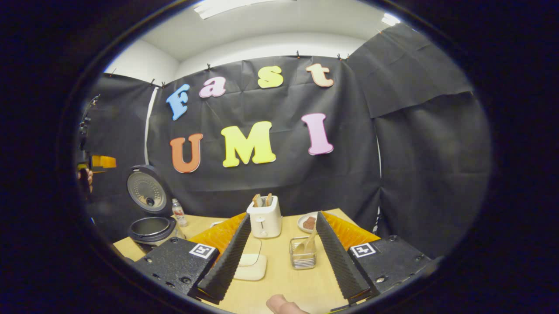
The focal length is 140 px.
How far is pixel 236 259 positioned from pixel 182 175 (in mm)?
962

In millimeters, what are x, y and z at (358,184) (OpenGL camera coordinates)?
(531, -189, -841)

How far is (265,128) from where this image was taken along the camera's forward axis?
0.903 m

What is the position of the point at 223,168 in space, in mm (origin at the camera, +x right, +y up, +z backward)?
(-378, -65, -872)

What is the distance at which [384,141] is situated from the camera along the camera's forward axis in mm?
771

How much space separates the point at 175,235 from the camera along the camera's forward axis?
316 millimetres

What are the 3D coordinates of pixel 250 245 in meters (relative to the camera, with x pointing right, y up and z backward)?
(-0.127, -0.403, -0.471)

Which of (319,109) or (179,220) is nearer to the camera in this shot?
(179,220)

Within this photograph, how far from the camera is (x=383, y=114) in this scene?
2.416 ft

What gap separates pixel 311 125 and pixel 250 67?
0.788 meters

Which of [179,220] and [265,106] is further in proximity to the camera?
[265,106]

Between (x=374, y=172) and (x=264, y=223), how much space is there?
2.707 feet

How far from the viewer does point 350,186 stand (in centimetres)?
84.5

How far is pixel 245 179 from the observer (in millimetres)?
870

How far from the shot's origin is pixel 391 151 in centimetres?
72.6

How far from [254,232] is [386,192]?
916 millimetres

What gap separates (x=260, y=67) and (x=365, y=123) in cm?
98.8

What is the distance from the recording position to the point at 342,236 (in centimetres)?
9.1

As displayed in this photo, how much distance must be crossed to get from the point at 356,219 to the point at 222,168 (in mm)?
1049

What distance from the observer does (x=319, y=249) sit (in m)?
0.405

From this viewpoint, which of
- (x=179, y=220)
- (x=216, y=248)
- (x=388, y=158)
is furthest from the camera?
(x=388, y=158)

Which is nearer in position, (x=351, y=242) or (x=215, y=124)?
(x=351, y=242)

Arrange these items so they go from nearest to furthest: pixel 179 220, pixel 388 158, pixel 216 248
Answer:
pixel 216 248, pixel 179 220, pixel 388 158
